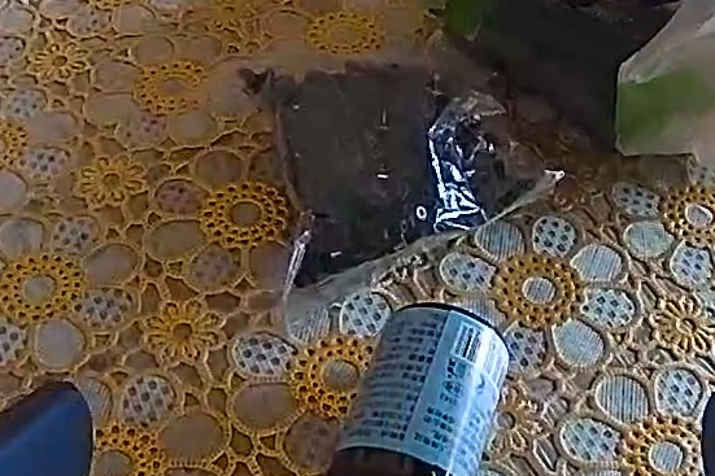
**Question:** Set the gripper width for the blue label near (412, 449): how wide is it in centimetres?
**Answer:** 2.4 centimeters

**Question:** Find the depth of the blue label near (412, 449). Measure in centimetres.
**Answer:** 15.5 centimeters

